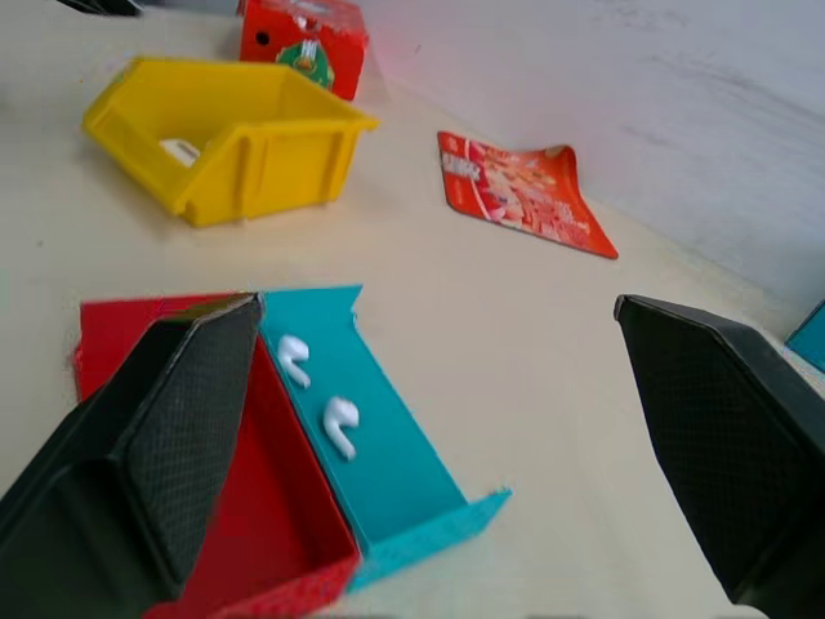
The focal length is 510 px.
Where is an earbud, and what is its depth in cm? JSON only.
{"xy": [339, 413], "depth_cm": 25.4}
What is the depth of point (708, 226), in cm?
67.1
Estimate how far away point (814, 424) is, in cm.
5.8
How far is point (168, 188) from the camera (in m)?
0.331
